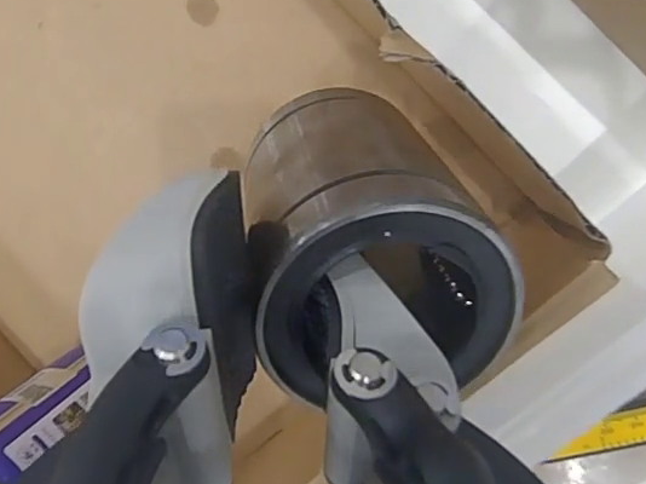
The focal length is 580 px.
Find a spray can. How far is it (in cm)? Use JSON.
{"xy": [26, 422], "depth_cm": 18.0}
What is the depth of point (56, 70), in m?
0.228
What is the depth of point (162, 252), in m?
0.110
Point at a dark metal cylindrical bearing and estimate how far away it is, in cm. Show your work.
Location: (338, 174)
Endpoints: (255, 254), (496, 229)
Apparent size = sqrt((496 - 255)^2 + (254 - 229)^2) = 242 px
Real size ≈ 4.8 cm
Distance from the camera = focal length * real size / apparent size = 580 * 4.8 / 242 = 11.5 cm
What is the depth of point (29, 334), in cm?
25.5
